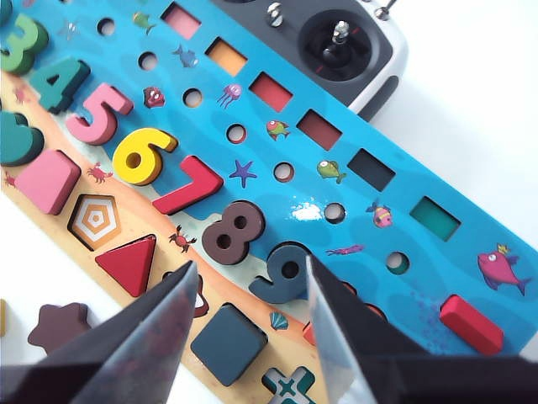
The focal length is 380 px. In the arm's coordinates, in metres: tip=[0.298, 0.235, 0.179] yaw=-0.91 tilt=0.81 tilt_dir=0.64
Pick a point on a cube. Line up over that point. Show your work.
Cube: at (229, 343)
Spot straight below the gripper: (245, 301)
Error right in the picture ≈ -0.007 m
Error up in the picture ≈ -0.024 m
Picture right, in the arm's axes = (cos(yaw), sin(yaw)) = (cos(-0.91), sin(-0.91)) = (0.614, -0.790)
Picture up, in the arm's axes = (-sin(yaw), cos(yaw)) = (0.790, 0.614)
Move = error right × picture right + error up × picture up = -0.007 × (0.614, -0.790) + (-0.024) × (0.790, 0.614) = (-0.023, -0.009) m
Goal = tip + move = (0.298, 0.235) + (-0.023, -0.009) = (0.275, 0.226) m
Length of the move = √((-0.023)² + (-0.009)²) = 0.025 m
Already lined up (within 0.02 m)? 0.025 ≥ 0.02, so no
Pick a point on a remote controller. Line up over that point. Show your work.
Remote controller: at (336, 46)
Spot straight below the gripper: (245, 301)
Error right in the picture ≈ 0.046 m
Error up in the picture ≈ 0.165 m
Picture right, in the arm's axes = (cos(yaw), sin(yaw)) = (cos(-0.91), sin(-0.91)) = (0.614, -0.790)
Picture up, in the arm's axes = (-sin(yaw), cos(yaw)) = (0.790, 0.614)
Move = error right × picture right + error up × picture up = 0.046 × (0.614, -0.790) + 0.165 × (0.790, 0.614) = (0.159, 0.065) m
Goal = tip + move = (0.298, 0.235) + (0.159, 0.065) = (0.457, 0.300) m
Length of the move = √(0.159² + 0.065²) = 0.172 m
Already lined up (within 0.02 m)? 0.172 ≥ 0.02, so no
